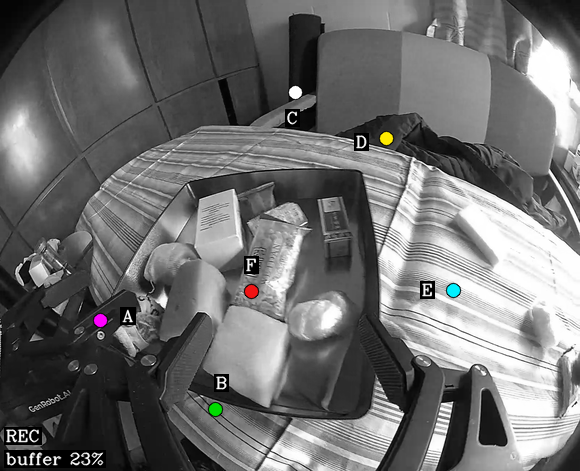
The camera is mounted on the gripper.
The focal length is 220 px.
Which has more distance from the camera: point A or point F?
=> Point F
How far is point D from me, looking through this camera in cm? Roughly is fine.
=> Approx. 46 centimeters
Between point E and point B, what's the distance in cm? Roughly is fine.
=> Approx. 28 centimeters
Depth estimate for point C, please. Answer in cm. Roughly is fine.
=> Approx. 92 centimeters
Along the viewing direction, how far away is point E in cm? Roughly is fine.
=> Approx. 20 centimeters
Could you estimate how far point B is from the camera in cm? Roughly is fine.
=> Approx. 16 centimeters
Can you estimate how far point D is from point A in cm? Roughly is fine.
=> Approx. 61 centimeters
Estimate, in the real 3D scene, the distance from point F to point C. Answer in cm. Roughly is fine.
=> Approx. 111 centimeters
